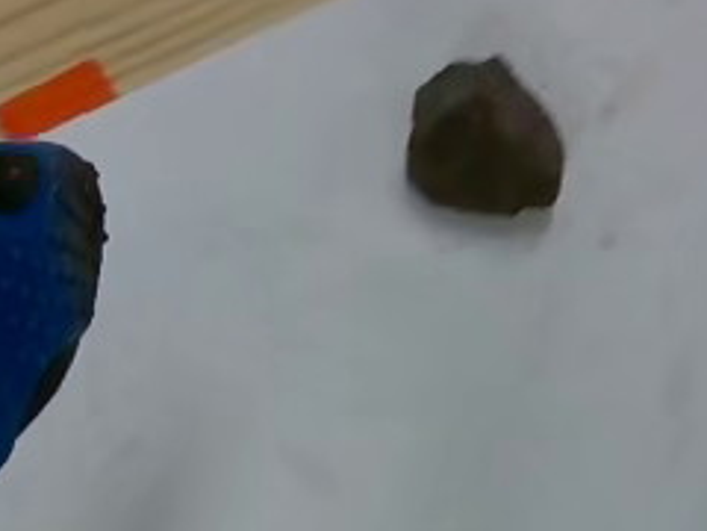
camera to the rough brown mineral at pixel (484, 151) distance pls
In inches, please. 7.3 inches
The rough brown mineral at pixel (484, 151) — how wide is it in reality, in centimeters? 2.5 centimeters
